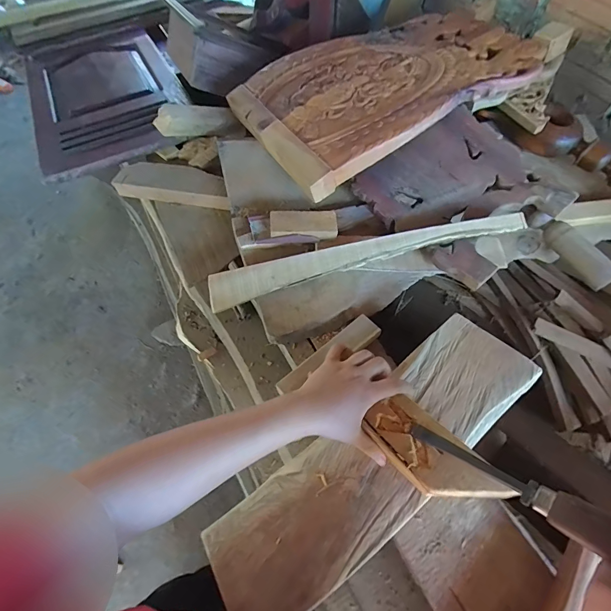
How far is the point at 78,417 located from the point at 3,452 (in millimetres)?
320

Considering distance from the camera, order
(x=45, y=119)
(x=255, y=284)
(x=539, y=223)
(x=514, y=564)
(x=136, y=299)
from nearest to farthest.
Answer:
(x=514, y=564) → (x=255, y=284) → (x=539, y=223) → (x=45, y=119) → (x=136, y=299)

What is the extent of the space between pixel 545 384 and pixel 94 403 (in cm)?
143.1

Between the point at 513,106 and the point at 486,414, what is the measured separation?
0.608 meters

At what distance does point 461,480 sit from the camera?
1.199ft

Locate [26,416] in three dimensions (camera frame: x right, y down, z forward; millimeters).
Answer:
(-1045, 415, 1346)

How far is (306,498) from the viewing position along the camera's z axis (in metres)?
0.413

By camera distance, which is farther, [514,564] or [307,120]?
[307,120]

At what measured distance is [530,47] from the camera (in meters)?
0.708

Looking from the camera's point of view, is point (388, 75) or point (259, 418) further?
point (388, 75)

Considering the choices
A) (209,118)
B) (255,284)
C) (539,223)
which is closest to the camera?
(255,284)

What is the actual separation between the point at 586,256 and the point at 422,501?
1.590ft

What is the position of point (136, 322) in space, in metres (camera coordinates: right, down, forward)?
(-0.739, 0.074, 1.578)

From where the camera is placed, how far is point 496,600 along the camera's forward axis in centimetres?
40.2

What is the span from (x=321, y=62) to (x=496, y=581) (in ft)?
2.829

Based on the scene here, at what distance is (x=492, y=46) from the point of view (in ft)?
2.385

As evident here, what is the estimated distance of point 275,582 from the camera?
377mm

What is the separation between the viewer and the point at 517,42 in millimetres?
724

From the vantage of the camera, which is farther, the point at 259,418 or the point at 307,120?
the point at 307,120

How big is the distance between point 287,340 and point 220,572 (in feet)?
0.997

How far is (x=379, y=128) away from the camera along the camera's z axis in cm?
58.6

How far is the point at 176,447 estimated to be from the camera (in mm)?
328

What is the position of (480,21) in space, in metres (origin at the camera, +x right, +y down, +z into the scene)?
(0.379, -0.616, 0.781)
